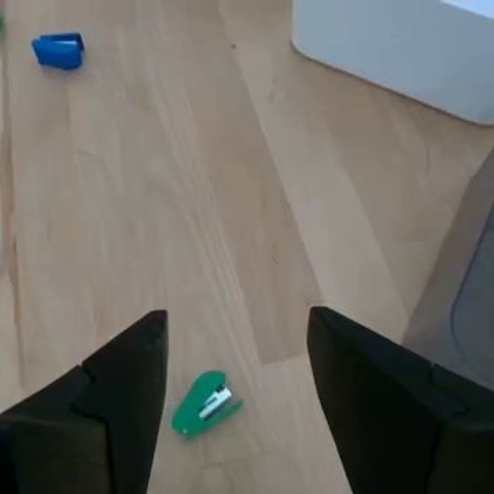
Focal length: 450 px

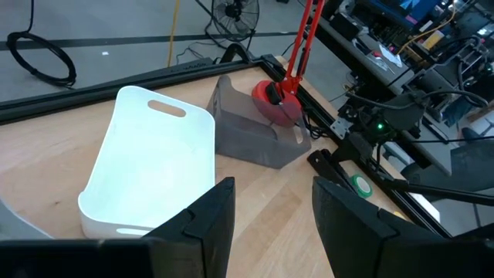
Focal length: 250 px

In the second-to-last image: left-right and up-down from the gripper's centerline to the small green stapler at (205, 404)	left 0.5 centimeters, down 10.7 centimeters
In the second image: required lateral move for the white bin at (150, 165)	left
